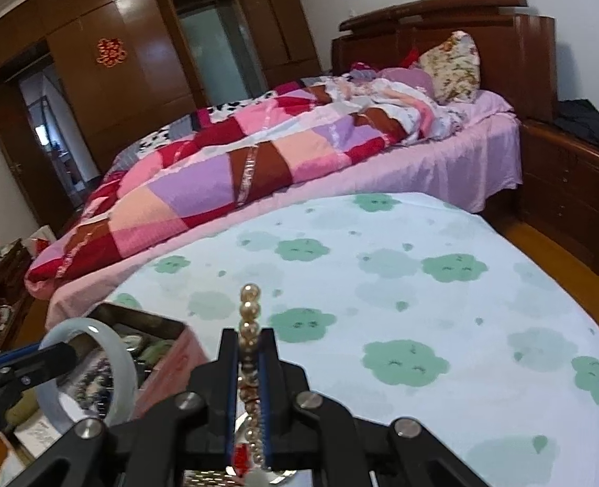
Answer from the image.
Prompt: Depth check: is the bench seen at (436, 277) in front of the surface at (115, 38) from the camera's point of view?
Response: Yes

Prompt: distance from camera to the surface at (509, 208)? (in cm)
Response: 127.5 cm

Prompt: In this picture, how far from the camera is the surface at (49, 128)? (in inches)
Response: 123.7 in

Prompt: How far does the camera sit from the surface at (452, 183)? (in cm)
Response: 103.1 cm

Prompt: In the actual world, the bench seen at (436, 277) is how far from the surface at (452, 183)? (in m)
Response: 0.872 m

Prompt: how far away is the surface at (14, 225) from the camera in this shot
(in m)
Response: 2.133 m

